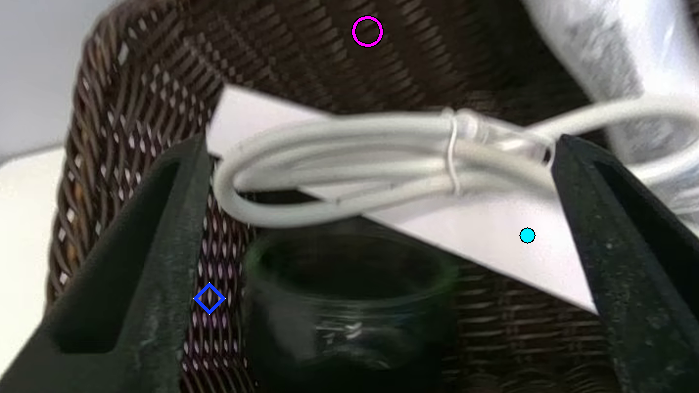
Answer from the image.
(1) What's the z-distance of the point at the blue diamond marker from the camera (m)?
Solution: 0.257
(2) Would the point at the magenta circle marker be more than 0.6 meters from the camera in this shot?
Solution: No.
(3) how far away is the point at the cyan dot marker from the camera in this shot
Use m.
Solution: 0.196
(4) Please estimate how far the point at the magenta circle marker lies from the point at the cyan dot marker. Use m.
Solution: 0.117
